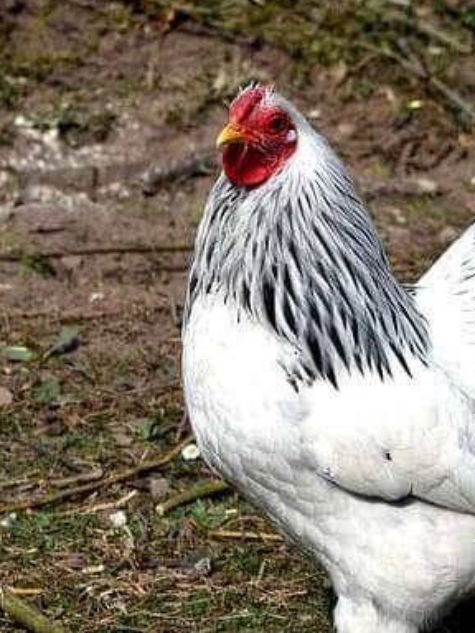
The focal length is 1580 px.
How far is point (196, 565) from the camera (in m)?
5.191
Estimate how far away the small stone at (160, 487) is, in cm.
559.4
